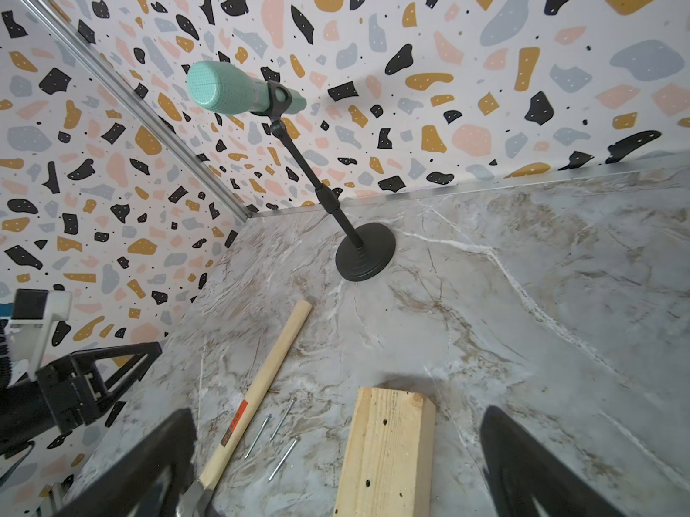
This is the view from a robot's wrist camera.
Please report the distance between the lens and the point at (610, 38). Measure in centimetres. Somewhere near 32.2 centimetres.
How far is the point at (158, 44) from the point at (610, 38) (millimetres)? It's about 714 millimetres.
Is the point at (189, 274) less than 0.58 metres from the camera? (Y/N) N
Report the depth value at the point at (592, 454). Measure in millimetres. Around 249 millimetres.
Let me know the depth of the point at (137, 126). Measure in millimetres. I'd estimate 722 millimetres.
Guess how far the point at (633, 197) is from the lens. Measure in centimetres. Looks like 35.2 centimetres.
